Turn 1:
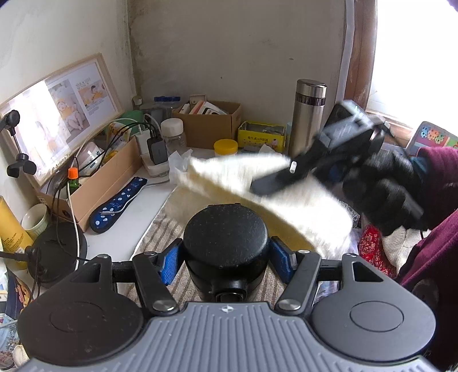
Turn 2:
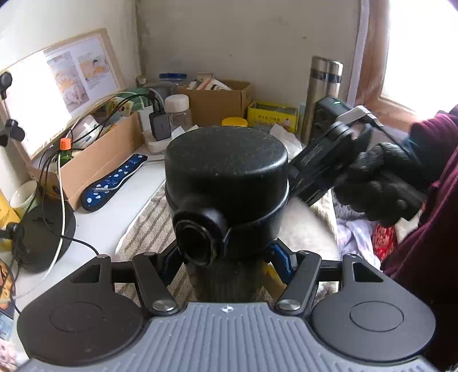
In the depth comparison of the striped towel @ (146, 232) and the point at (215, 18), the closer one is the striped towel @ (146, 232).
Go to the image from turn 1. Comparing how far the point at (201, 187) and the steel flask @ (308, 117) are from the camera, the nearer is the point at (201, 187).
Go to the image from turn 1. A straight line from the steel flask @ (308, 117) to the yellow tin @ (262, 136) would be 5.9 in long.
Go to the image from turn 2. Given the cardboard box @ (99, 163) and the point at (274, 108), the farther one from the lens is the point at (274, 108).
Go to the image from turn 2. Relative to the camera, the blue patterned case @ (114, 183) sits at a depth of 15.7 in.
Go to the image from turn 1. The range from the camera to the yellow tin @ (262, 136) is 23.5 in.
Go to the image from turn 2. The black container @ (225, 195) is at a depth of 2.9 in.
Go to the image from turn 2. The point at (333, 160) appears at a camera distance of 7.2 in.
